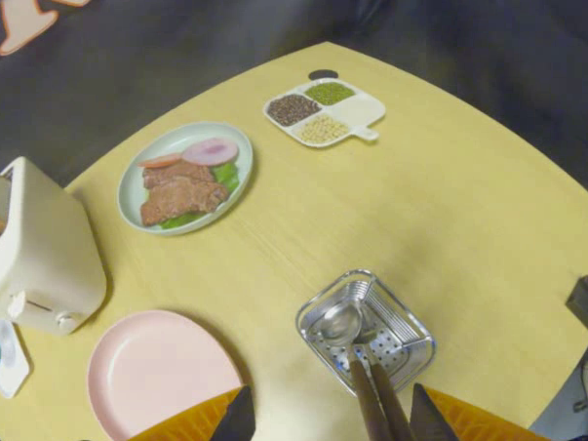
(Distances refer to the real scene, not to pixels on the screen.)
Quick check: how far is the spot at x=348, y=122 from the spot at x=511, y=204? 28.6 cm
Quick check: how far is the spot at x=122, y=372 from the spot at x=91, y=372? 4.3 cm
Quick check: how far is the spot at x=101, y=308 from the spot at x=139, y=117? 48.4 cm
